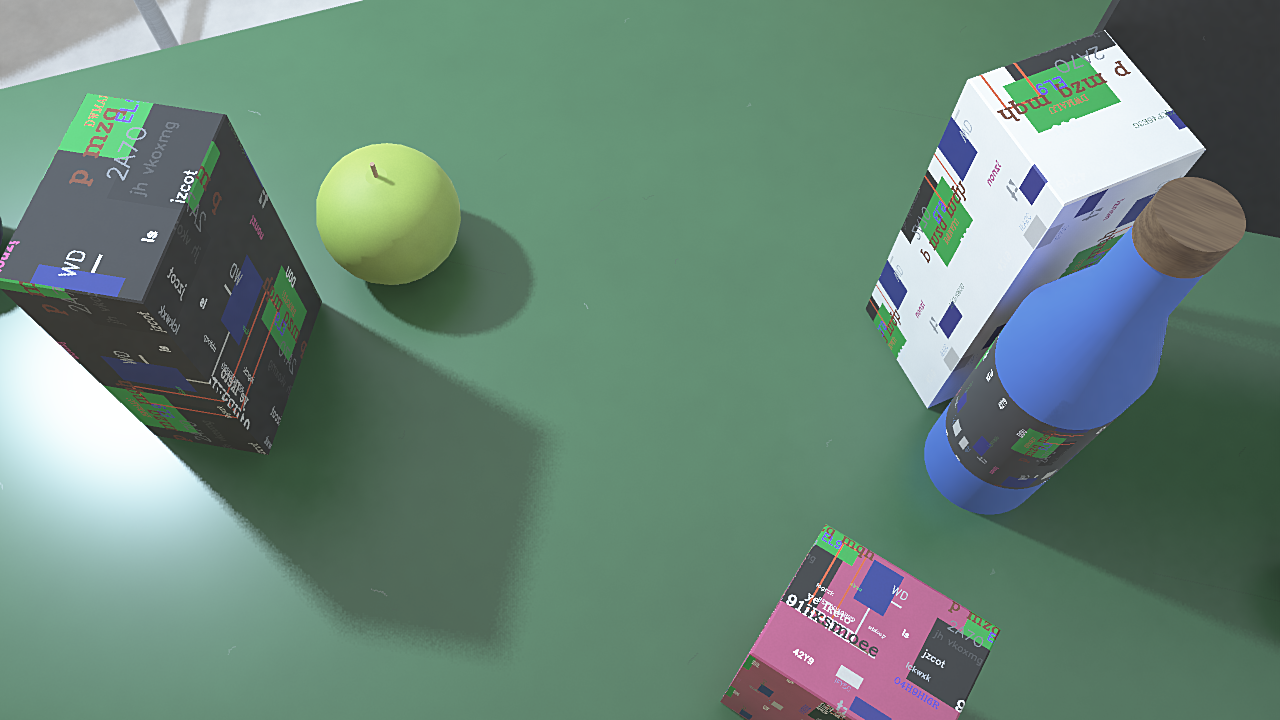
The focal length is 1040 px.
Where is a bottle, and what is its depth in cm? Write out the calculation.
Position in the image: (1078, 352)
Endpoints: (1036, 289), (1136, 398)
Size in the image = sqrt((1136 - 1036)**2 + (398 - 289)**2) = 148 px
Real size ~ 5.8 cm
Distance = focal length * real size / size in the image = 1040 * 5.8 / 148 = 40.8 cm
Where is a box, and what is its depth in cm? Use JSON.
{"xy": [860, 644], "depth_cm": 38.8}
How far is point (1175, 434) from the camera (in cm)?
56.2
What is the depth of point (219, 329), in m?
0.467
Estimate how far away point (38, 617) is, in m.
0.506
